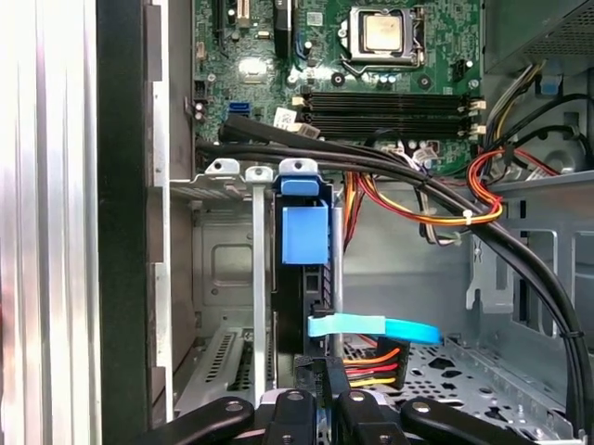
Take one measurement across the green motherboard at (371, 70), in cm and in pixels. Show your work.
Real size ≈ 24.6 cm
Endpoints: (194, 70), (480, 70)
Apparent size = 480 − 194 = 286 px
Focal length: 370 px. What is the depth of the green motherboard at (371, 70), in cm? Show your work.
Distance from the camera = focal length × real size / apparent size = 370 × 24.6 / 286 = 31.8 cm
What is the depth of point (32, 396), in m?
0.316
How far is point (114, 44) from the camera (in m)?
0.144
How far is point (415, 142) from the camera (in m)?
0.305
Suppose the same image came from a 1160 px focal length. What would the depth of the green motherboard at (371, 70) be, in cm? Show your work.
Distance from the camera = focal length × real size / apparent size = 1160 × 24.6 / 286 = 99.8 cm
